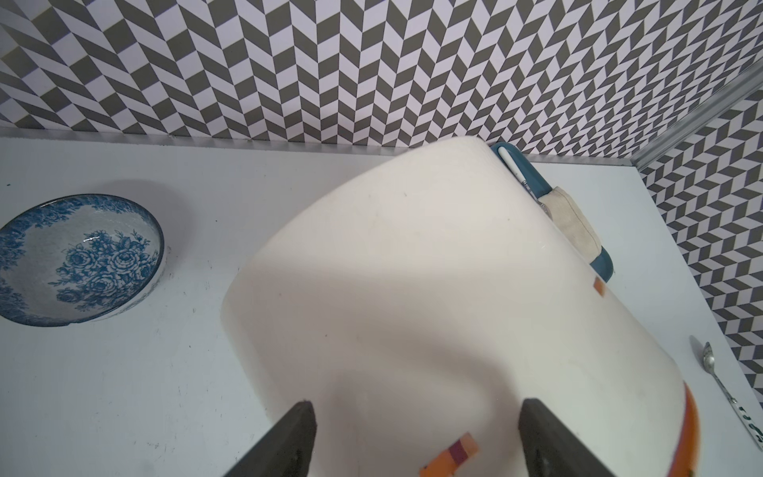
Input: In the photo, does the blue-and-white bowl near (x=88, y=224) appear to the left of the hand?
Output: Yes.
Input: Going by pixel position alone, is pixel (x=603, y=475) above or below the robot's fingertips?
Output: Below.
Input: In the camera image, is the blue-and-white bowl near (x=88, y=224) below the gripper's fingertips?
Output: No.
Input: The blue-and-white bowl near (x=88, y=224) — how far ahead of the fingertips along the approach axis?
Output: About 19.3 cm.
